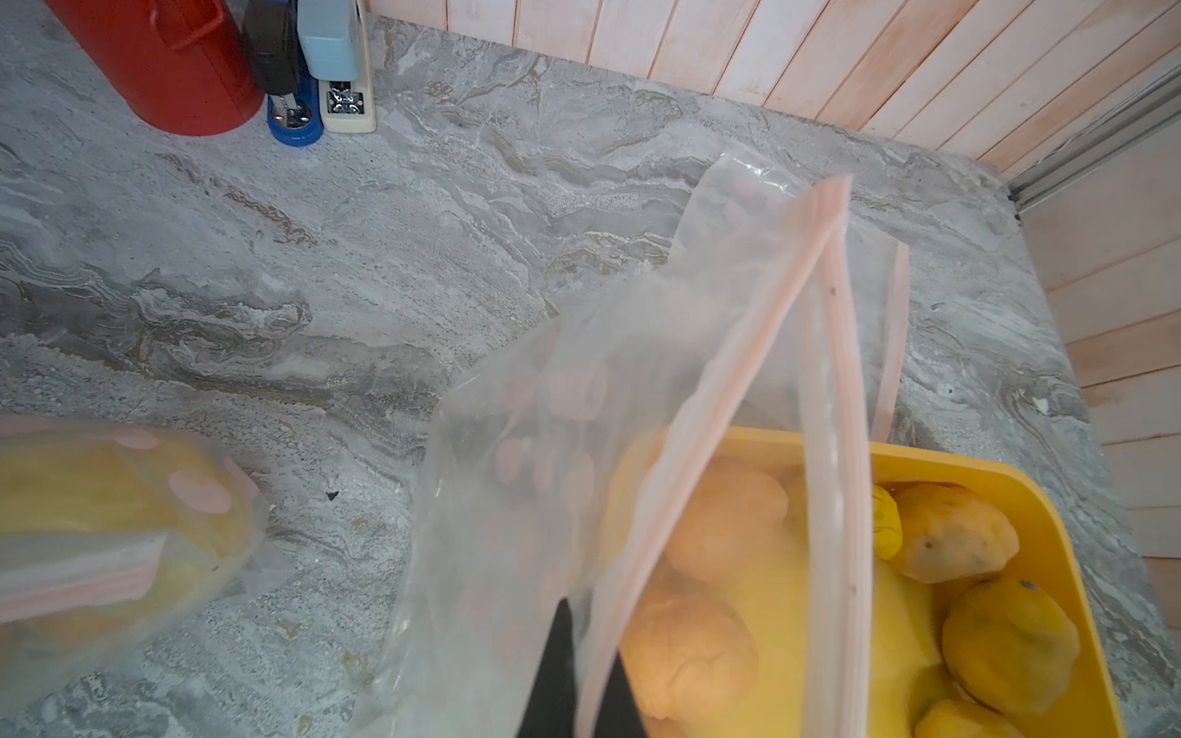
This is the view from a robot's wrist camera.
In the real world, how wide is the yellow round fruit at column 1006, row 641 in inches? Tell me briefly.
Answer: It's about 3.2 inches across.
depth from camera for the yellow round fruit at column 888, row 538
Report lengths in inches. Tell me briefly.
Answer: About 11.0 inches.
